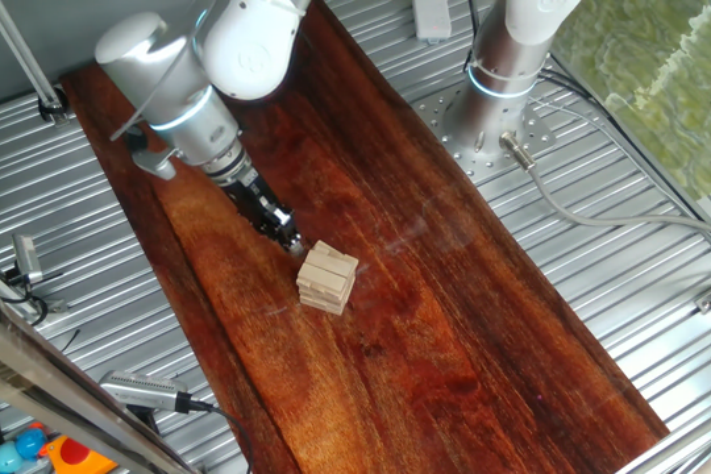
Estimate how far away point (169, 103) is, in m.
0.78
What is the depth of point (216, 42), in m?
0.66
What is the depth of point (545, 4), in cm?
89.4
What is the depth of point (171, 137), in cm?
82.1
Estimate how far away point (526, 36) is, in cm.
95.2
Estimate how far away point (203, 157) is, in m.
0.84
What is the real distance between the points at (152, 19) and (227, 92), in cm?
14.2
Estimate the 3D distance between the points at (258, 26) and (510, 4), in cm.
42.9
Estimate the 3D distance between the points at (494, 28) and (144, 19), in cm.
54.8
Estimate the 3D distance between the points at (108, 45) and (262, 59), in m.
0.20
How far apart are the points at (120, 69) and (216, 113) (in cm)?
13.6
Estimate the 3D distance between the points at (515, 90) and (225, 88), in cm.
57.8
